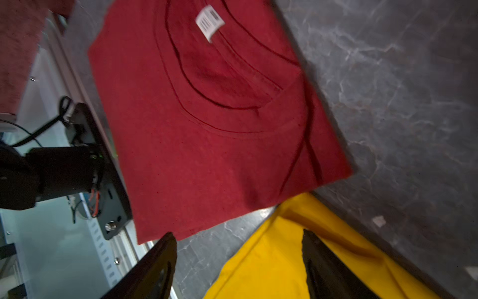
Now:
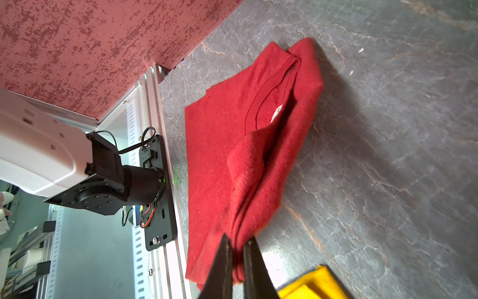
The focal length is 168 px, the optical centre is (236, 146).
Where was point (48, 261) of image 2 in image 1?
[23, 284]
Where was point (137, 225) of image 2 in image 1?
[91, 217]
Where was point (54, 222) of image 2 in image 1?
[12, 245]
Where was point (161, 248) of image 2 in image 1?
[123, 233]
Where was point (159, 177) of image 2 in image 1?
[91, 152]
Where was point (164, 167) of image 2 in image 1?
[97, 139]
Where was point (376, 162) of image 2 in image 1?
[349, 22]
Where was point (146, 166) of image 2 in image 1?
[75, 145]
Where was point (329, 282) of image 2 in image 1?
[309, 203]
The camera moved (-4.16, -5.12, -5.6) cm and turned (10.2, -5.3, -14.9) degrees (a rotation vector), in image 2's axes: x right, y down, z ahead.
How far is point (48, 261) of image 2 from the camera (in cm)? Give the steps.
Same point in image 1: (23, 284)
Lens distortion: small, but non-square pixels can throw off triangulation
Depth ≈ 48.2 cm
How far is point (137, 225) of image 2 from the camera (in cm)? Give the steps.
Same point in image 1: (91, 217)
Lens distortion: small, but non-square pixels can throw off triangulation
Depth ≈ 33.4 cm
